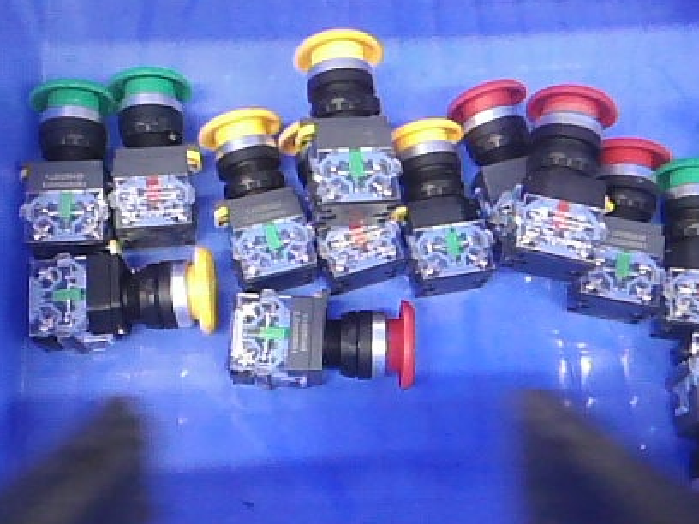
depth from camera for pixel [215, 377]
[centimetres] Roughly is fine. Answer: 36 cm.
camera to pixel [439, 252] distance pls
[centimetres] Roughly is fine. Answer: 36 cm.
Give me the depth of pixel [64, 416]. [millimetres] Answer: 348 mm.
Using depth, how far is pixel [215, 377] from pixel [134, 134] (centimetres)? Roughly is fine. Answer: 11 cm.
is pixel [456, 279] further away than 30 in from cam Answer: No.
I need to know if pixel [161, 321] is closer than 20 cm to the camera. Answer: No.
